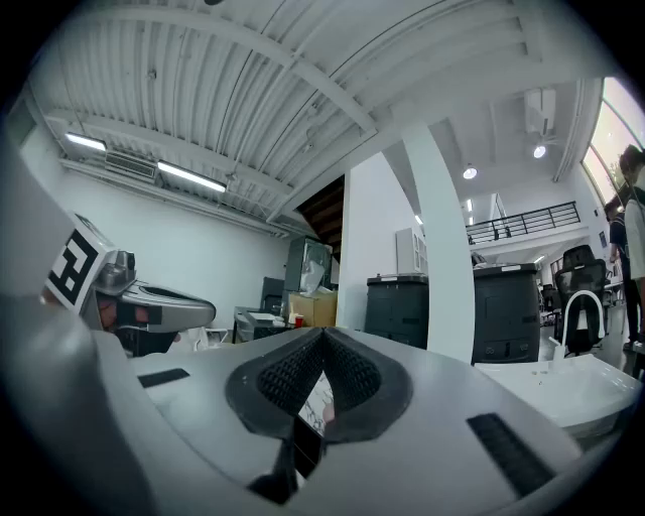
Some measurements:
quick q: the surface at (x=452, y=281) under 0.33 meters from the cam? No
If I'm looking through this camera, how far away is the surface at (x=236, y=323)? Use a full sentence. The photo places the surface at (x=236, y=323) at a depth of 1.71 meters.
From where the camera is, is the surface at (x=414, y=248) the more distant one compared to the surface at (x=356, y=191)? Yes
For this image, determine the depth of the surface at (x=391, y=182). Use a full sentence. The surface at (x=391, y=182) has a depth from the camera of 2.69 meters.
